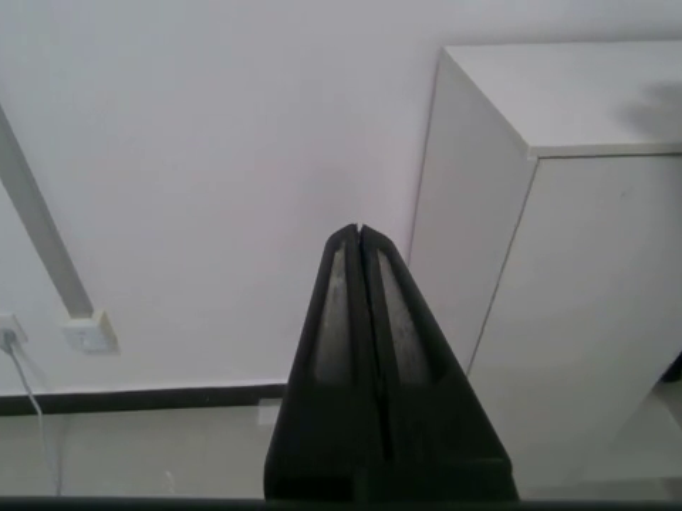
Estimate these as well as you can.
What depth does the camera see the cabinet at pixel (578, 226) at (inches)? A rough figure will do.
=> About 16 inches from the camera.
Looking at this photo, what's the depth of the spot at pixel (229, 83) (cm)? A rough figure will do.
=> The spot at pixel (229, 83) sits about 57 centimetres away.
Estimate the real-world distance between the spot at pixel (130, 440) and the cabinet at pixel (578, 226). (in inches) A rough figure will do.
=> My estimate is 37 inches.
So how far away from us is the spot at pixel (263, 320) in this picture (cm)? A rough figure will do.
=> 85 centimetres.
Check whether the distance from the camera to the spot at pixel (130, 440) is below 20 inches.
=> no
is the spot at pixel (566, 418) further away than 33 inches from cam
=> no
